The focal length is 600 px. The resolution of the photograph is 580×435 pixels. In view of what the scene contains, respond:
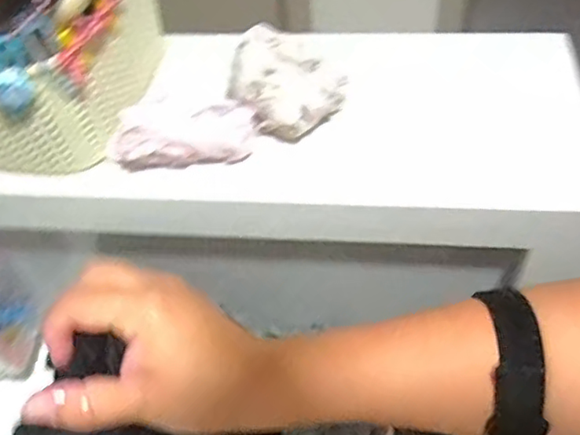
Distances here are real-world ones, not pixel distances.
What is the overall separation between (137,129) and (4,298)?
0.253 metres

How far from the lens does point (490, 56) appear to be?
1.671 ft

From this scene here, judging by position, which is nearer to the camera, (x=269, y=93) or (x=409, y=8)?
(x=269, y=93)

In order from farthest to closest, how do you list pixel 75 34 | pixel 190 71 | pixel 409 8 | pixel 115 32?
pixel 409 8
pixel 190 71
pixel 115 32
pixel 75 34

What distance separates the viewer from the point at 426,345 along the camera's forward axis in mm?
298

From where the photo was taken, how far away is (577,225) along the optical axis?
0.390 meters

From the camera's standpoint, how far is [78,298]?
0.296m

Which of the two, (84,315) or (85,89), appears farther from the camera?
(85,89)

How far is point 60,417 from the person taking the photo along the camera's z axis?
0.277 metres

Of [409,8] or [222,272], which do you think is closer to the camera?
[222,272]

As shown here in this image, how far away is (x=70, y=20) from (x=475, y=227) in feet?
0.934

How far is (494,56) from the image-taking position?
508 mm

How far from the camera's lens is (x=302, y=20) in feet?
6.219

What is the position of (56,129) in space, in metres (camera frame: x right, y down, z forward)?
(-0.154, -0.058, 0.397)

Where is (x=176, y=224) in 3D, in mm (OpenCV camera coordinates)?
(-83, 5, 444)

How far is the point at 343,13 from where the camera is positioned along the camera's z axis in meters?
1.798

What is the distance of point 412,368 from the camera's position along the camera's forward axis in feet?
0.972

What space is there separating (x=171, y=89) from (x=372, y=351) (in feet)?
0.980

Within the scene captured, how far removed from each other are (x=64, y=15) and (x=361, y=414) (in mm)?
275

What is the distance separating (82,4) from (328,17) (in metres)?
1.574

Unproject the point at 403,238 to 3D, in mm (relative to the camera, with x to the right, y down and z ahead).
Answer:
(79, 14, 420)

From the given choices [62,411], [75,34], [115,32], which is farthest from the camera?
[115,32]

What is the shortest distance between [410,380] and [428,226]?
5.49 inches
